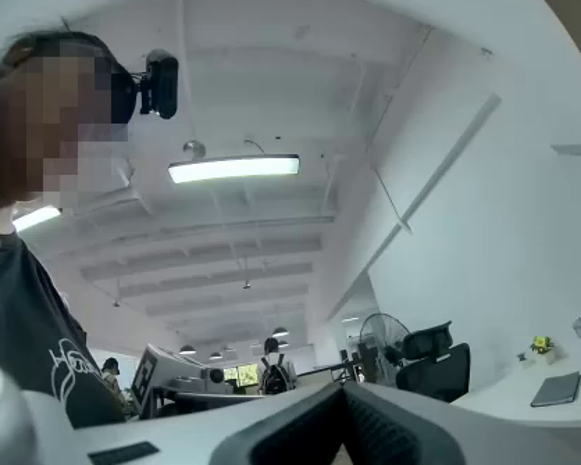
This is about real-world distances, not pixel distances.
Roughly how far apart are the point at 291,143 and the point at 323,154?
16.99 inches

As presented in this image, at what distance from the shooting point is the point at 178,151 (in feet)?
7.847

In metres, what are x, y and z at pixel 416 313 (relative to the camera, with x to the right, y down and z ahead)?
(1.083, 0.693, 1.518)

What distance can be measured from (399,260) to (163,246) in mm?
4050

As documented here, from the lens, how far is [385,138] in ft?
6.123

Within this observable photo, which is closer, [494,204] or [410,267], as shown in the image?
[494,204]

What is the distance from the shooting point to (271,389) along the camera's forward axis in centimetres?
175.3

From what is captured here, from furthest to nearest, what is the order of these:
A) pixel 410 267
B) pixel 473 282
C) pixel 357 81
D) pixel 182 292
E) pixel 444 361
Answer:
pixel 182 292, pixel 357 81, pixel 410 267, pixel 473 282, pixel 444 361

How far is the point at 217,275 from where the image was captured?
4803mm

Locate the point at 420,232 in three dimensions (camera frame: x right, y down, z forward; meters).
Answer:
(1.042, -0.031, 1.501)

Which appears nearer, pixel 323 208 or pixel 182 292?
pixel 323 208

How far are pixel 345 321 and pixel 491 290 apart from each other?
3354 millimetres

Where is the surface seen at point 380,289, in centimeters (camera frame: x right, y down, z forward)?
(101.5, 64.5, 219.1)

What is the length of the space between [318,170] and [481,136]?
2.131m

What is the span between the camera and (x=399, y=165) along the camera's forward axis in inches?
65.99

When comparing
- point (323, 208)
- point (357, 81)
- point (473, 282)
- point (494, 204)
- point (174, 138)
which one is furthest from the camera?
point (323, 208)

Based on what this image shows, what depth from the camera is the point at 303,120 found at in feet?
7.147

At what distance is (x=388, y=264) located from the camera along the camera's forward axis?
2015 mm

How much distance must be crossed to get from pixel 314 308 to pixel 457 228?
4292 millimetres

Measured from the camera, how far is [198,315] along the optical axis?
17.130 ft

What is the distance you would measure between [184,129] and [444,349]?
286.0 cm

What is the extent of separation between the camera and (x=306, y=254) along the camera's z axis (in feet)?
14.771

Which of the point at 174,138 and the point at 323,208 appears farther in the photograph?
the point at 323,208
